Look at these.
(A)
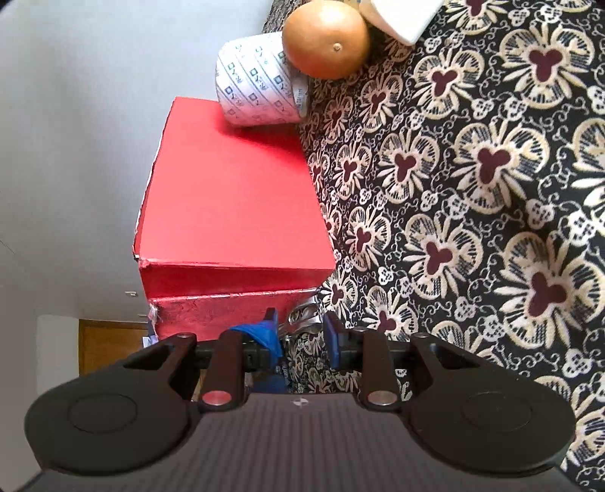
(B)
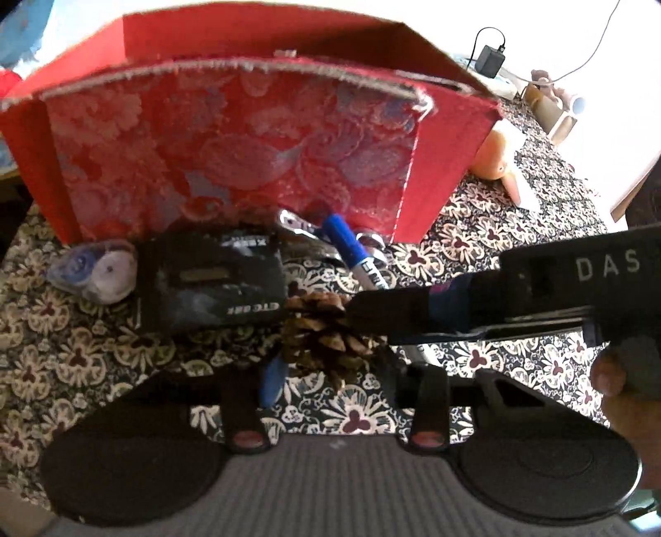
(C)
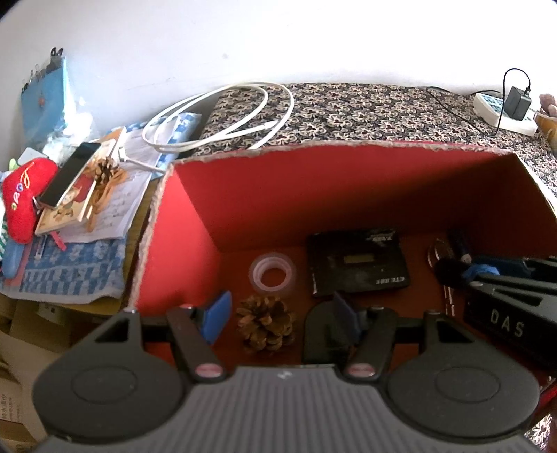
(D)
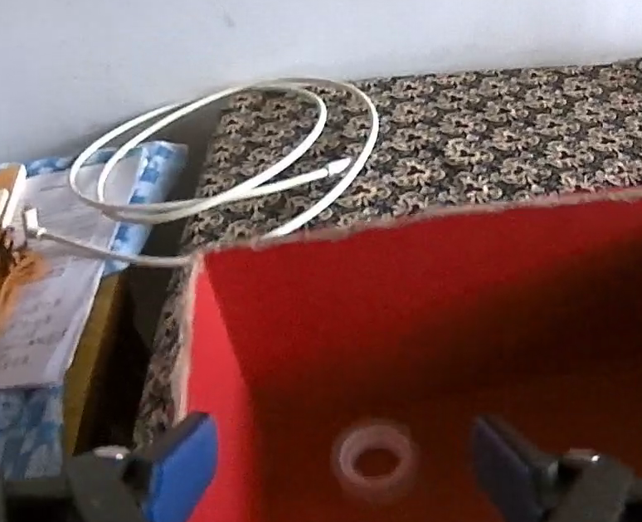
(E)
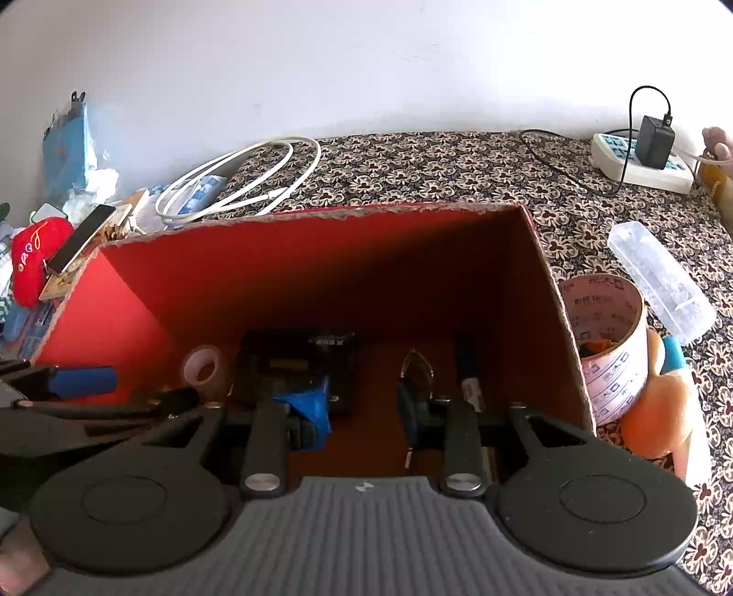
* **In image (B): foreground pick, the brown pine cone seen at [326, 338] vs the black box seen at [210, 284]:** brown pine cone
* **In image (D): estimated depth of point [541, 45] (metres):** 0.595
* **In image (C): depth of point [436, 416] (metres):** 0.039
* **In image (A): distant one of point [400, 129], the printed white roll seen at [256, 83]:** printed white roll seen at [256, 83]
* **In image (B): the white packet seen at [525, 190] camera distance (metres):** 0.287
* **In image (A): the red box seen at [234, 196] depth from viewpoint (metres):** 0.210
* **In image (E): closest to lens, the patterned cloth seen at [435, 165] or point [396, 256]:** point [396, 256]
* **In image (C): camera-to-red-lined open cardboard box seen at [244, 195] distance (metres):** 0.191
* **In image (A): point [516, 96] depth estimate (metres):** 0.078
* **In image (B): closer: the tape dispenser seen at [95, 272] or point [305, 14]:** tape dispenser seen at [95, 272]
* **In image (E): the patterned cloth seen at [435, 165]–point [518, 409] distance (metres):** 0.385
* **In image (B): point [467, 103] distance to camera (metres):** 0.128
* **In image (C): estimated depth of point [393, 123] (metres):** 0.372
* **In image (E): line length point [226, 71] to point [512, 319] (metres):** 0.557
